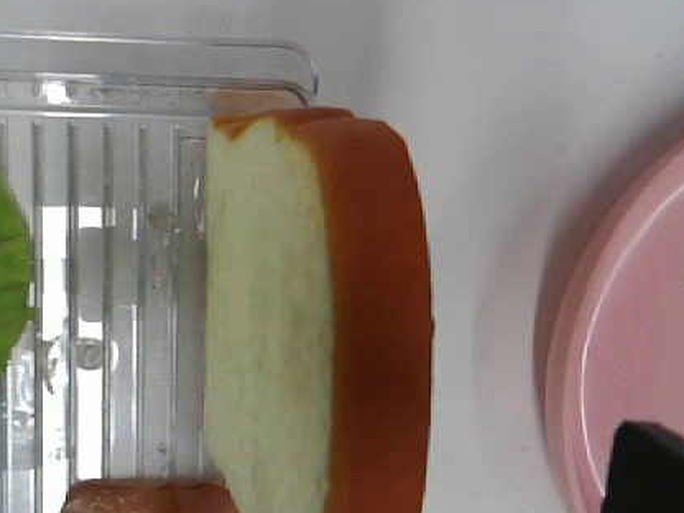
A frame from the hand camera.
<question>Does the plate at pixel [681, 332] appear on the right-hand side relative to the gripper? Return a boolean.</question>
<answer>true</answer>
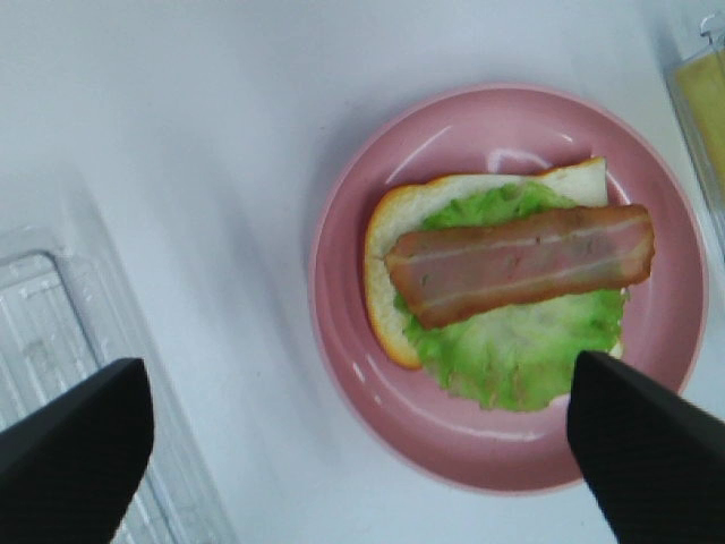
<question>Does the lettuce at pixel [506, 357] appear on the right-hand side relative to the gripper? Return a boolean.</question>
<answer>true</answer>
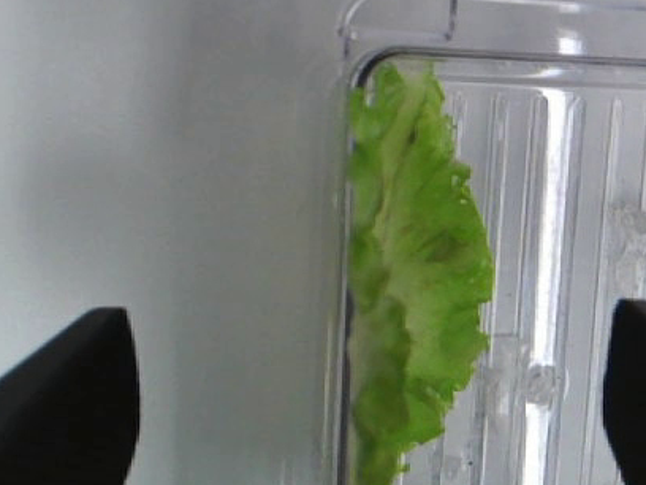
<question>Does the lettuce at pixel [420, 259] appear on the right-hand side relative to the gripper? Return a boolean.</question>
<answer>true</answer>
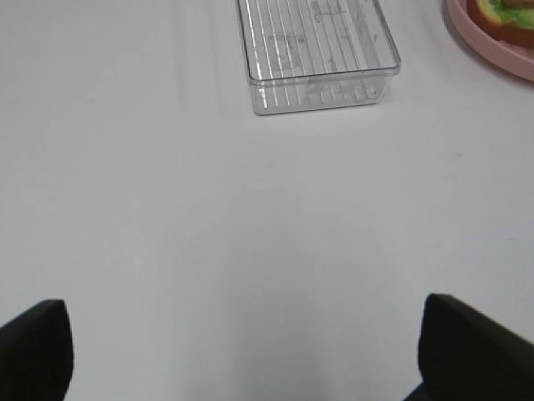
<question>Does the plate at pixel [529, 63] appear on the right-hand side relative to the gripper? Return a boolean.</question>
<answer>true</answer>
